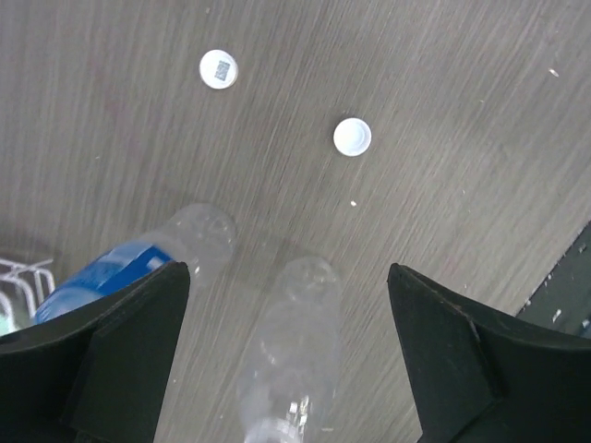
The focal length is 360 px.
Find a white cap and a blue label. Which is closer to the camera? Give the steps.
White cap: at (218, 66), depth ~ 30.7 cm
Blue label: at (132, 260), depth ~ 22.7 cm
Comparison: 22.7 < 30.7
Answer: blue label
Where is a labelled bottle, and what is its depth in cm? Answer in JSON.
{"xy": [198, 237], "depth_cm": 29.8}
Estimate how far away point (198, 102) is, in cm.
32.3
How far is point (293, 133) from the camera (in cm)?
32.1
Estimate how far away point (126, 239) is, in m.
0.380
